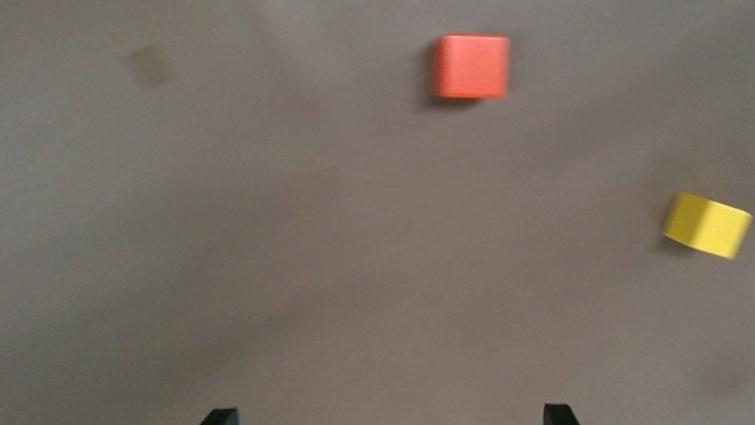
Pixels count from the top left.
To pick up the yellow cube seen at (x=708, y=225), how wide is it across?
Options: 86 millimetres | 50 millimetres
50 millimetres

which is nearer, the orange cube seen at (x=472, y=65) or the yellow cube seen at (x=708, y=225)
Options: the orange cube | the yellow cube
the orange cube

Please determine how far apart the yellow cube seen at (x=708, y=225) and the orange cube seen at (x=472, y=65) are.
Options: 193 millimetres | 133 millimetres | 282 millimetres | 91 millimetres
282 millimetres

